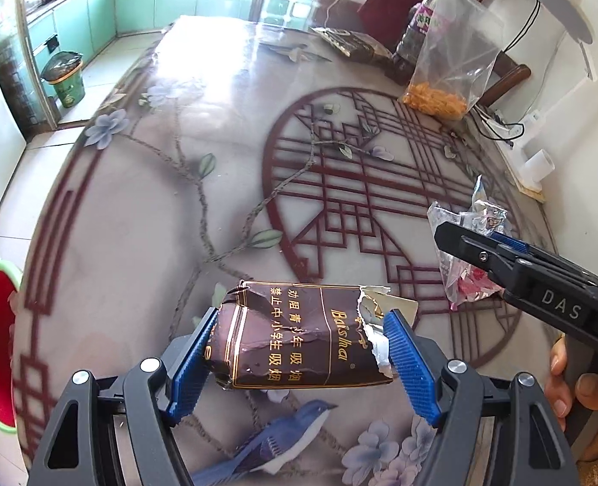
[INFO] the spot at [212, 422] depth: 15.1 centimeters
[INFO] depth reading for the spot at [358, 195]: 26.6 centimeters
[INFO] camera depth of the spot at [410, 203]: 28.3 centimeters
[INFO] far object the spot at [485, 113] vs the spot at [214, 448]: The spot at [485, 113]
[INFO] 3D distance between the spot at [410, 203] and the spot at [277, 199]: 15.6 centimeters
